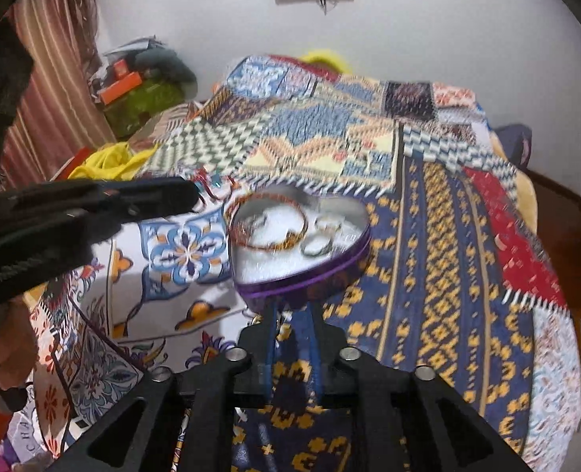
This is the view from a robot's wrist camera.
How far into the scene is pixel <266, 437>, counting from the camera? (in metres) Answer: Looks like 0.100 metres.
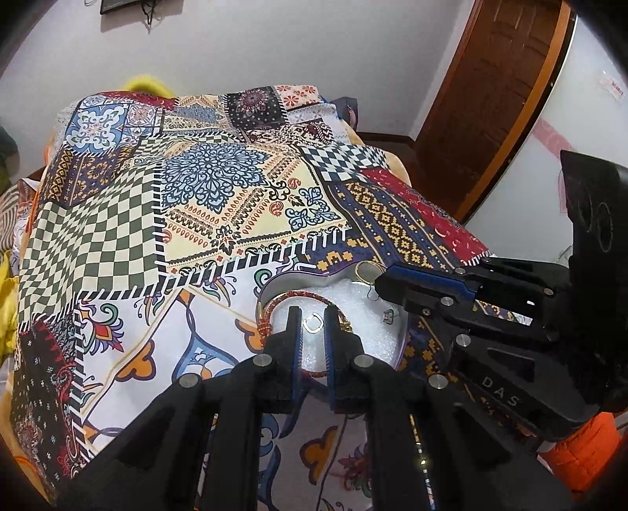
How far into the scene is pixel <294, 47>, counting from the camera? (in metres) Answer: Looks like 0.960 metres.
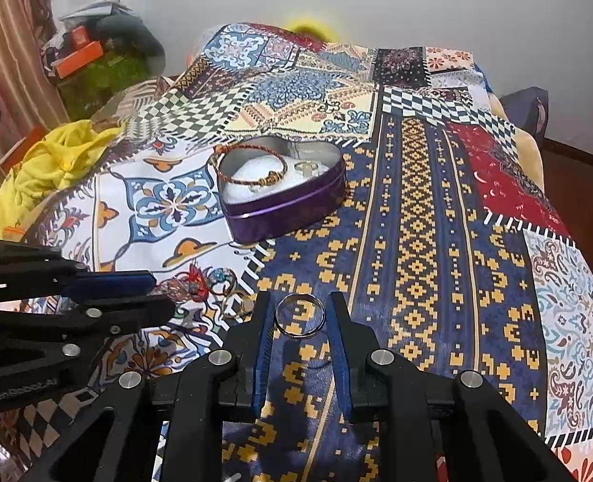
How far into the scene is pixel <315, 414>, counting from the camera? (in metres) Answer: Looks like 0.124 metres.
